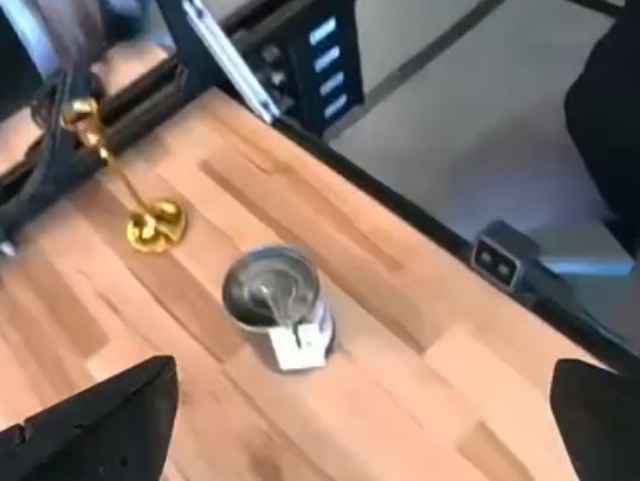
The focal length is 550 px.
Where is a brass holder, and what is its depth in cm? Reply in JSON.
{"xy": [157, 226], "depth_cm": 57.4}
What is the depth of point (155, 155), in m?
0.648
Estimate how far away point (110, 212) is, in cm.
61.4
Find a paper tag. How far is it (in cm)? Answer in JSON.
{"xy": [299, 350], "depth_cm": 42.1}
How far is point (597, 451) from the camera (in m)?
0.093
